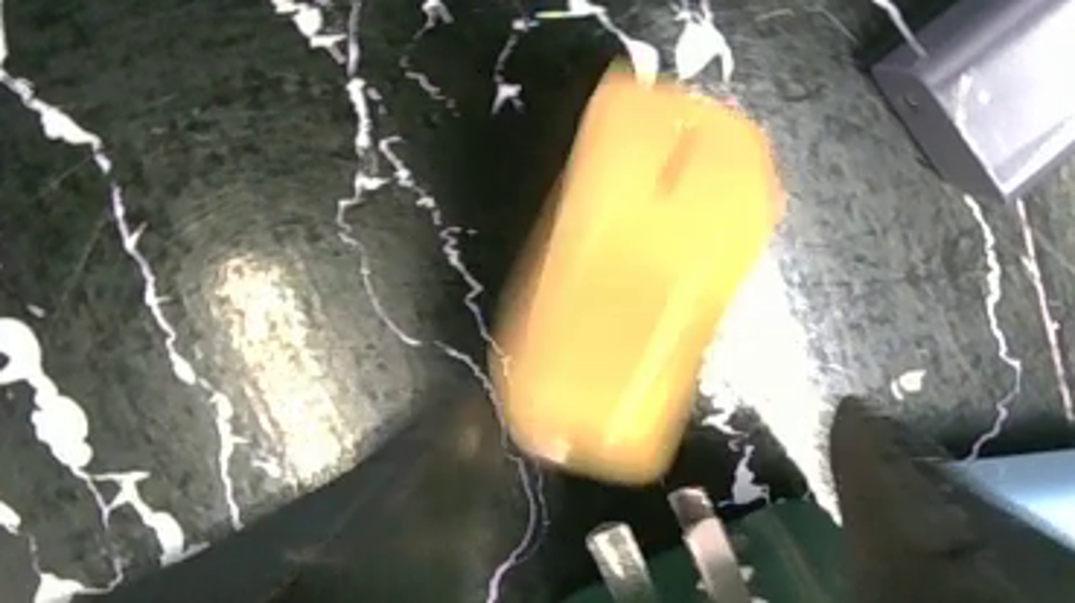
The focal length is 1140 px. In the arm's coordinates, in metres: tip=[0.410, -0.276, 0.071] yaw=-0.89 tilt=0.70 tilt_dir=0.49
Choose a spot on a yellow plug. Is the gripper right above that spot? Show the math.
Yellow plug: at (662, 214)
Going straight down, the gripper lands at: (641, 385)
Offset right in the picture ≈ 0.003 m
Offset up in the picture ≈ 0.025 m
Picture right, in the arm's axes = (cos(yaw), sin(yaw)) = (cos(-0.89), sin(-0.89)) = (0.629, -0.777)
Picture up, in the arm's axes = (-sin(yaw), cos(yaw)) = (0.777, 0.629)
Move = offset right × picture right + offset up × picture up = 0.003 × (0.629, -0.777) + 0.025 × (0.777, 0.629) = (0.021, 0.013) m
Goal = tip + move = (0.410, -0.276) + (0.021, 0.013) = (0.431, -0.263) m
Distance to move = √(0.021² + 0.013²) = 0.025 m
Lined up (within 0.02 m)? 0.025 ≥ 0.02, so no
